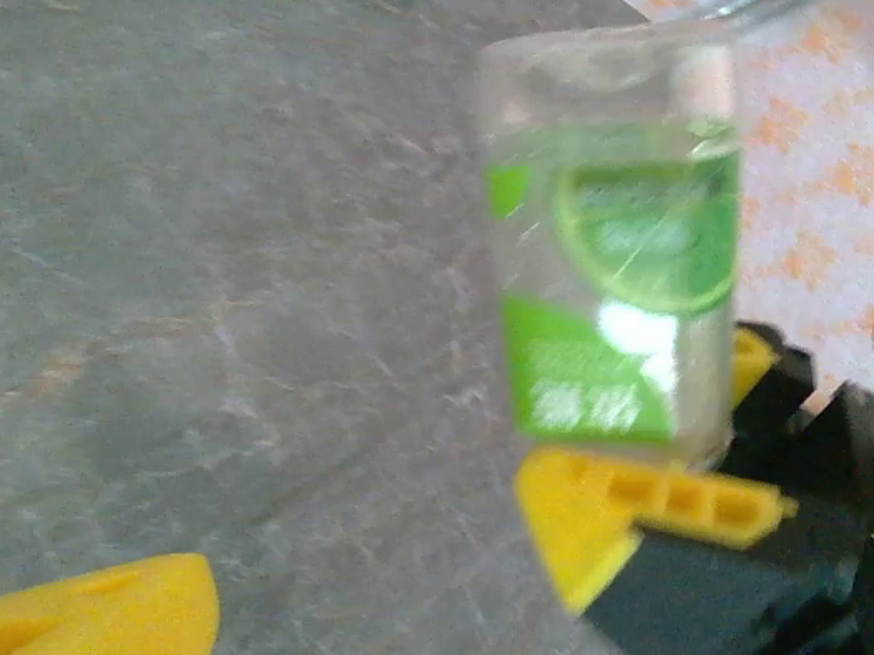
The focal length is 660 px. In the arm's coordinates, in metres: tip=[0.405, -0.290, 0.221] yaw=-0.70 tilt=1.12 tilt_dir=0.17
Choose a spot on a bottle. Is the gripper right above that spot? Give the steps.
Bottle: at (610, 125)
Where the gripper would land: (47, 555)
Gap right in the picture ≈ 0.023 m
Gap up in the picture ≈ 0.085 m
Picture right, in the arm's axes = (cos(yaw), sin(yaw)) = (cos(-0.70), sin(-0.70)) = (0.765, -0.644)
Picture up, in the arm's axes = (-sin(yaw), cos(yaw)) = (0.644, 0.765)
Move = gap right · picture right + gap up · picture up = 0.023 · (0.765, -0.644) + 0.085 · (0.644, 0.765) = (0.072, 0.050) m
Target = tip + move = (0.405, -0.290) + (0.072, 0.050) = (0.477, -0.240) m
Length of the move = √(0.072² + 0.050²) = 0.088 m
Lined up (within 0.02 m)? 0.088 ≥ 0.02, so no
